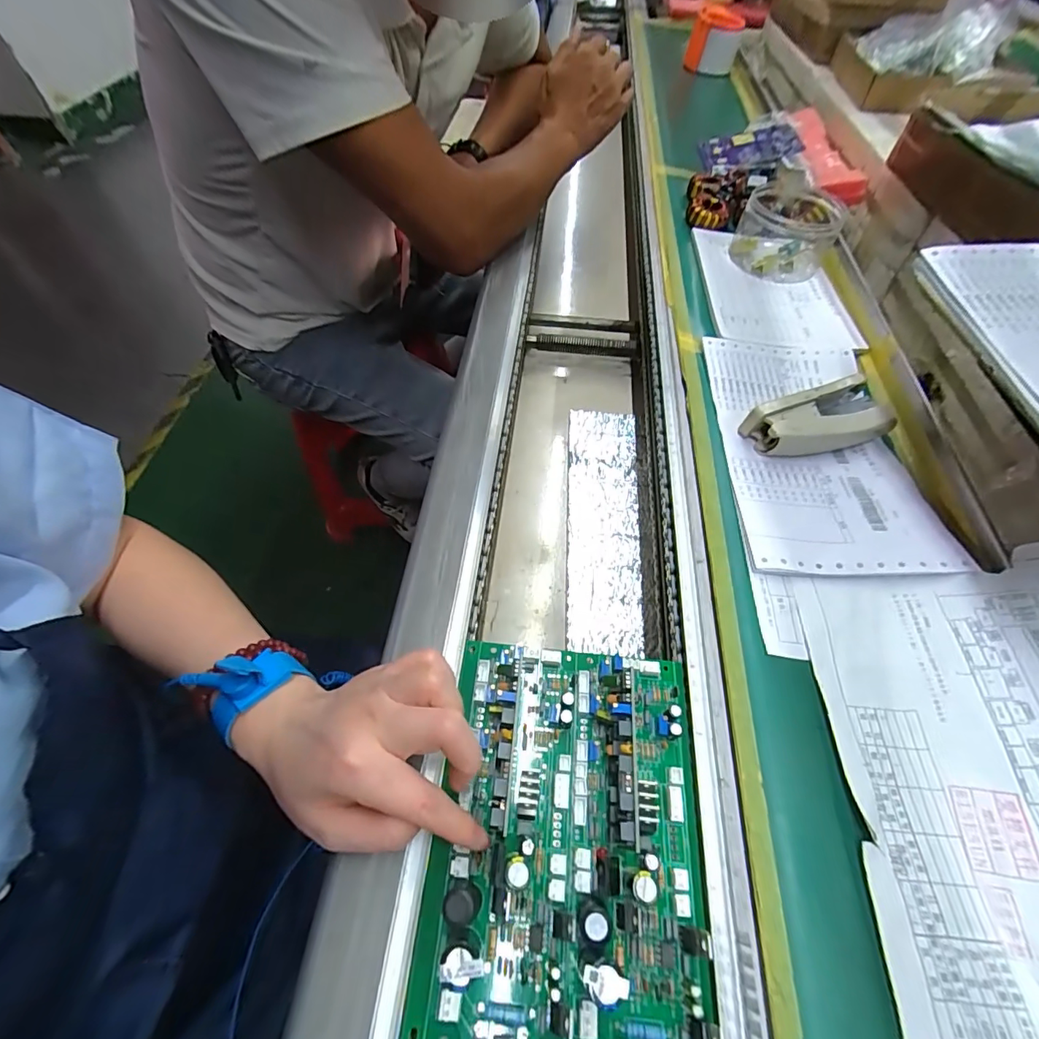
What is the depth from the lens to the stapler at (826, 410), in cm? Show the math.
Opposite edges: (753, 445), (884, 405)
Physical size parallel to the image plane ≈ 10.8 cm
Size in the image = sqrt((884 - 753)^2 + (445 - 405)^2) = 137 px
Focal length ≈ 470 px
Distance = focal length * physical size / size in the image = 470 * 10.8 / 137 = 37.1 cm
